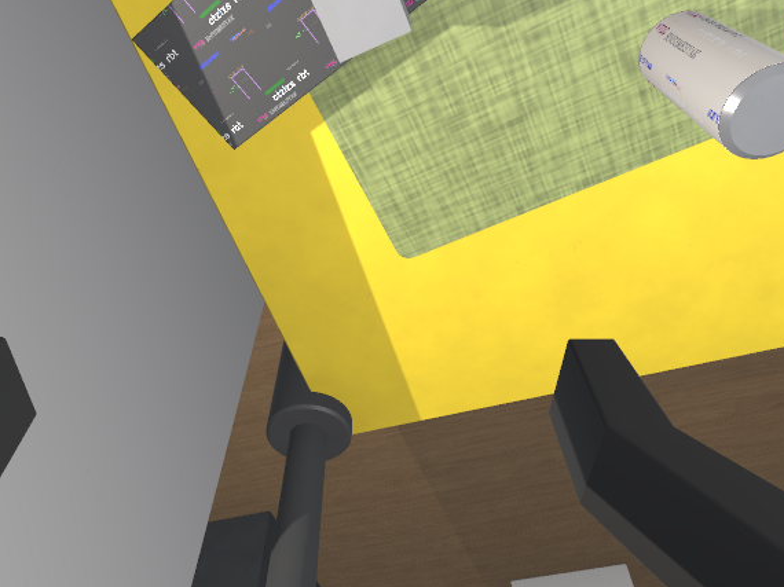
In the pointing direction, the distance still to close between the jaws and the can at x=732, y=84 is 24.8 centimeters.
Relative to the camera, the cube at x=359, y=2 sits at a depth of 33.0 centimeters.
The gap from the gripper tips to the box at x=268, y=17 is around 32.9 centimeters.
